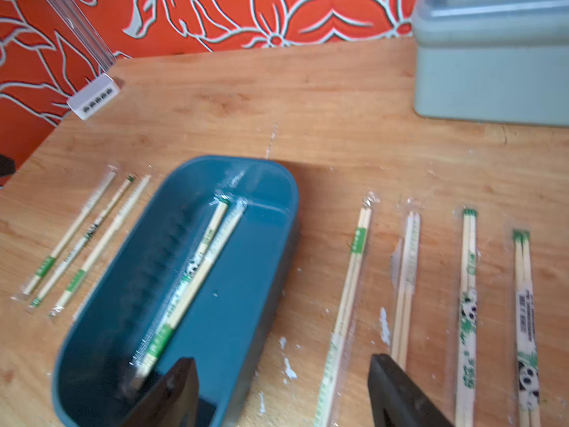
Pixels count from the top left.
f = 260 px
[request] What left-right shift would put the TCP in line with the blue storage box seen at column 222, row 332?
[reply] left: 6.2 centimetres
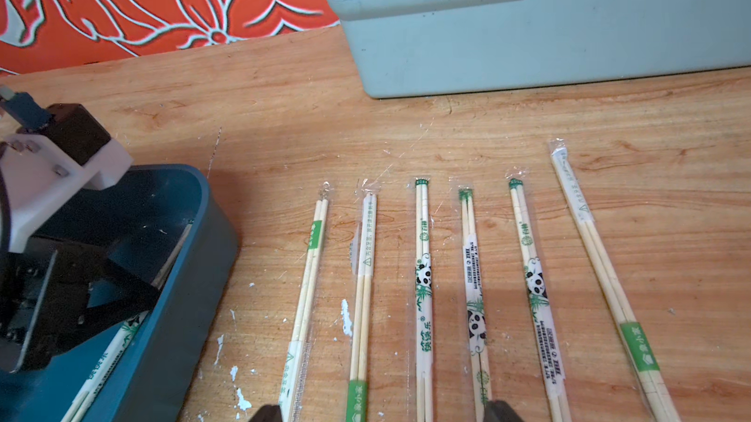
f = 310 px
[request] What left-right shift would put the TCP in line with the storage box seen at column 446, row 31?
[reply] right: 5.4 centimetres
